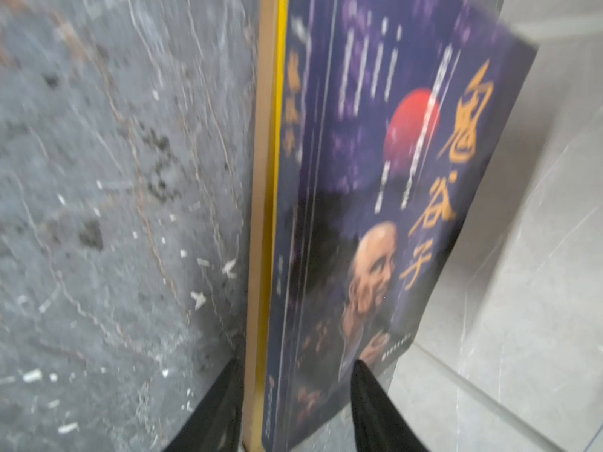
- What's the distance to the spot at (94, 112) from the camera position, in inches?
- It's roughly 3.8 in from the lens.
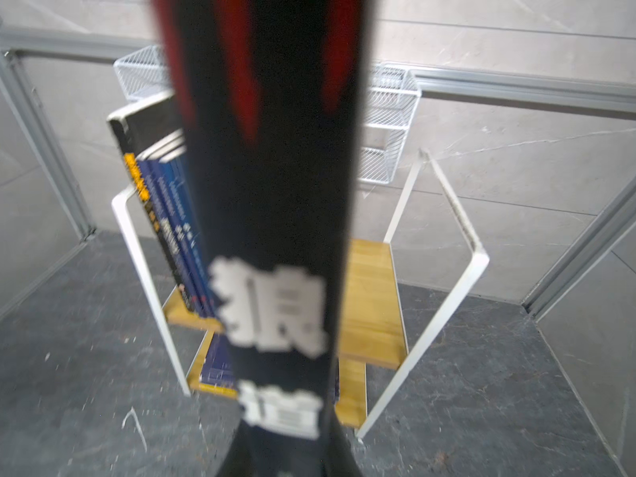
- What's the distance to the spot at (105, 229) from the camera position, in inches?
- It's roughly 28.4 in from the lens.
